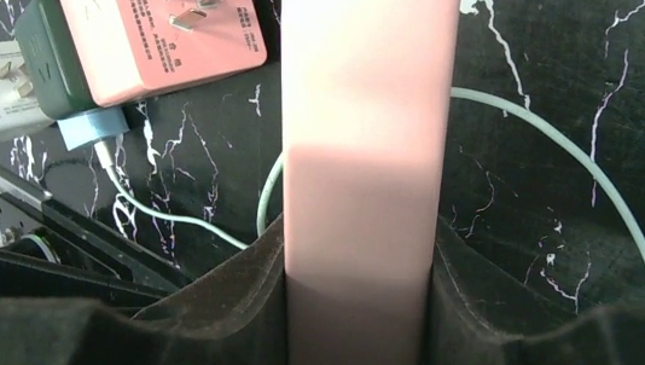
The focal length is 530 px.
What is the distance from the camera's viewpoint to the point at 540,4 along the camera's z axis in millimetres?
165

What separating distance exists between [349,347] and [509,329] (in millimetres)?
40

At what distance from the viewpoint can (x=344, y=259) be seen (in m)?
0.097

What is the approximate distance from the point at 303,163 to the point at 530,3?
120mm

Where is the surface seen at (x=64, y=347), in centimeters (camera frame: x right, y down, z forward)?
(-2.1, 1.3, 4.5)

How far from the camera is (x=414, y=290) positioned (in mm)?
97

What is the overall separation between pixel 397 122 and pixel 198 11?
0.504ft

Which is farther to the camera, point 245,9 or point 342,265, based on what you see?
point 245,9

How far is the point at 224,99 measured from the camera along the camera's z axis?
27.8cm

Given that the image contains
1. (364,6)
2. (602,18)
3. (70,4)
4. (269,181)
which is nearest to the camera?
(364,6)

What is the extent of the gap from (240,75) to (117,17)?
0.251 feet

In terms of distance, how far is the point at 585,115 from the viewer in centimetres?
16.8

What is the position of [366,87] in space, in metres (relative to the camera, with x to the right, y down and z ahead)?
(0.007, -0.015, 0.083)

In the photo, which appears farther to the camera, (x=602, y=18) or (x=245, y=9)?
(x=245, y=9)

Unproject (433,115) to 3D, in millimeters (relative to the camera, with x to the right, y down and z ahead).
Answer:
(18, -11, 84)

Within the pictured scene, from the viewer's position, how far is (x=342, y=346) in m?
0.104

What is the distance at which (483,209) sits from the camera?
0.203 m

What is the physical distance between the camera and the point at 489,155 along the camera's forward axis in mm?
194

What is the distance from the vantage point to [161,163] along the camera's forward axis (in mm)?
333

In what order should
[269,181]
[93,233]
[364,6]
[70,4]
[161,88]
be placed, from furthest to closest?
1. [93,233]
2. [269,181]
3. [70,4]
4. [161,88]
5. [364,6]

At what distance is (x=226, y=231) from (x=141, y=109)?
0.302ft

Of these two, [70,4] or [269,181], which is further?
[269,181]

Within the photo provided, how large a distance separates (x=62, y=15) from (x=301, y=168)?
198mm
